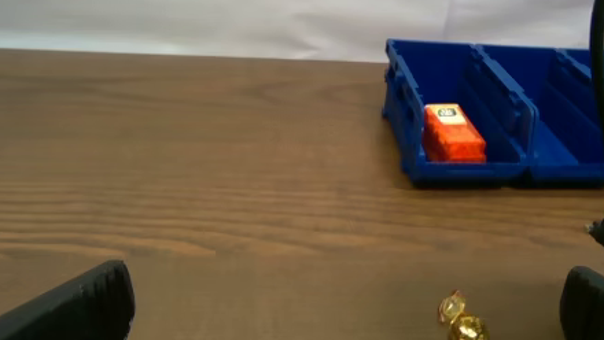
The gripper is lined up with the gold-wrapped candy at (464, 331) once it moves 0.07 metres to the right and 0.15 metres down.
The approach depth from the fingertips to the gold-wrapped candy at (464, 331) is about 0.12 metres.
